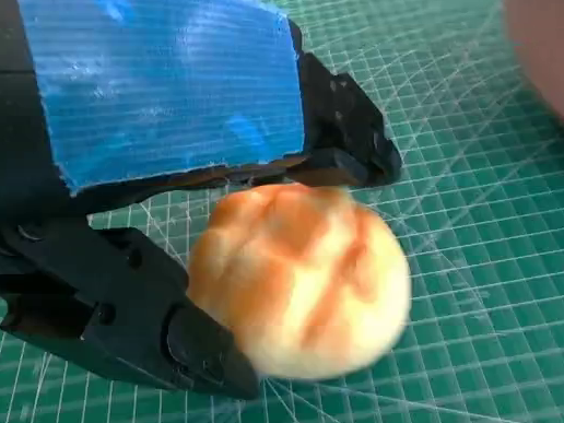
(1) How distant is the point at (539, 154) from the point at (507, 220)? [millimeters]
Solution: 43
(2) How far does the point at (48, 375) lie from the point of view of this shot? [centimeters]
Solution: 16.7
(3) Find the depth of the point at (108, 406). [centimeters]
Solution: 15.7
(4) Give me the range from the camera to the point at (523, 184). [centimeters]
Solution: 18.9
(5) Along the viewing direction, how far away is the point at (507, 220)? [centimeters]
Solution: 18.0
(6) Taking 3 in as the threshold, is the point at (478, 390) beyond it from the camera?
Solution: Yes.
